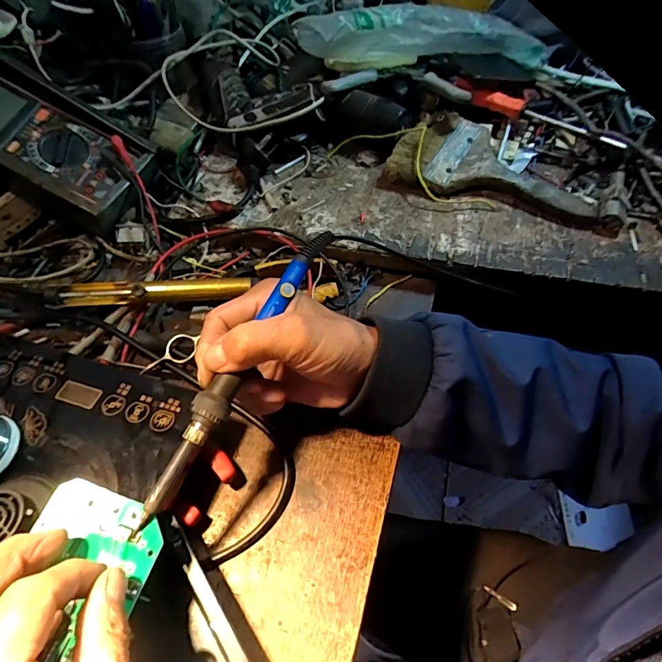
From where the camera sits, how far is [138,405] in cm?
30.9

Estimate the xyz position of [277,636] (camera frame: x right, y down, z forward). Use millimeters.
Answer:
(-33, 189, 267)

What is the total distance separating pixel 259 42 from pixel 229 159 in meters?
0.207

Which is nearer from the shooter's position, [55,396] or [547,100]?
[55,396]

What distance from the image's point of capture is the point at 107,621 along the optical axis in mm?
195

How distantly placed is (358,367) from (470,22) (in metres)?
0.478

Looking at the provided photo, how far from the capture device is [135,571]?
9.10 inches

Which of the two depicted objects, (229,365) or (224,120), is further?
(224,120)

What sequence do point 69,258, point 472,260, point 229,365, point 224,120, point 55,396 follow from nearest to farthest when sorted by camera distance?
point 229,365 < point 55,396 < point 472,260 < point 69,258 < point 224,120

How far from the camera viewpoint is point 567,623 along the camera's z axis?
416 millimetres

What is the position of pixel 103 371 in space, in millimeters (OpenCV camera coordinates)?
(-173, 31, 328)

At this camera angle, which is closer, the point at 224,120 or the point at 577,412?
the point at 577,412

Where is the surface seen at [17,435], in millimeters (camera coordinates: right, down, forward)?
(-215, 71, 295)

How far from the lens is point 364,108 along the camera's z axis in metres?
0.483

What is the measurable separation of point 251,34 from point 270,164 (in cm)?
26.9

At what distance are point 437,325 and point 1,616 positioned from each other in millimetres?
274

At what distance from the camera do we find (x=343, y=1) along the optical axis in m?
0.789

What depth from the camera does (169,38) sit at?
0.574 meters

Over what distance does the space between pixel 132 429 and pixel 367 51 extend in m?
0.493

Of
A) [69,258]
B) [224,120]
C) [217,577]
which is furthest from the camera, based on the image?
[224,120]

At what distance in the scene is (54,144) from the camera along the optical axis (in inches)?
17.05

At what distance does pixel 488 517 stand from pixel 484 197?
0.542m

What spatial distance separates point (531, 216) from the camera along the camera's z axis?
0.431 metres
